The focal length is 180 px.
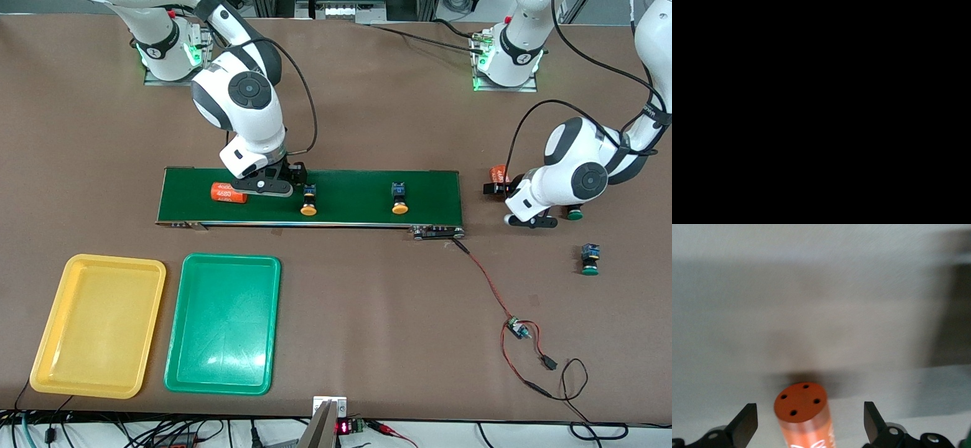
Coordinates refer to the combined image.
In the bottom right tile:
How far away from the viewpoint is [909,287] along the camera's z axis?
0.458 ft

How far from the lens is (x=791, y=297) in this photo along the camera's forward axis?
0.441 ft

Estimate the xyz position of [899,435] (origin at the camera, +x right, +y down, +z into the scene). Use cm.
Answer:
(4.3, 5.4, 9.9)

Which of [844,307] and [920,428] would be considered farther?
[920,428]

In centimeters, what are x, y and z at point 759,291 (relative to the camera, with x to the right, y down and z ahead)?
(-4.6, -3.4, 13.0)

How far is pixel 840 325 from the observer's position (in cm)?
14.8

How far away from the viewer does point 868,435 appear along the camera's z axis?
13.7 centimetres

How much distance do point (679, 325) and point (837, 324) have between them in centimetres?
12.1

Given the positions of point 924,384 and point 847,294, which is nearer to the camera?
point 847,294

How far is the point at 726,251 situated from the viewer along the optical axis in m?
0.117

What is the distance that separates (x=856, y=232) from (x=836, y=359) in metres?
0.100

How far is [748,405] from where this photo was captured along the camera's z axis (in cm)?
14.4

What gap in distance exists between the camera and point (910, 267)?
0.133 m

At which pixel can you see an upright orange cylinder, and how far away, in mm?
(803, 415), 140 mm

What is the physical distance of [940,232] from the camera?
0.124 m

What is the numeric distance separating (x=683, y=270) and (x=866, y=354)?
152 mm

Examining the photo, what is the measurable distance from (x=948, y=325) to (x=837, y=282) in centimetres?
10.7
